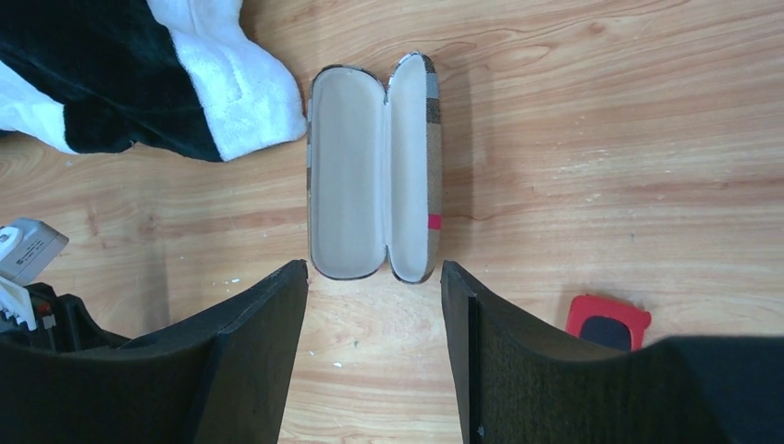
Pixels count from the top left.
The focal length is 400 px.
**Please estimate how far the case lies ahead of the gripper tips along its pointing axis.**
Approx. 17.5 centimeters.

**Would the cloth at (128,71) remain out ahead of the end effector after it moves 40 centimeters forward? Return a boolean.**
False

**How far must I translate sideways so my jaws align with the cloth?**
Left by 18.0 centimeters.

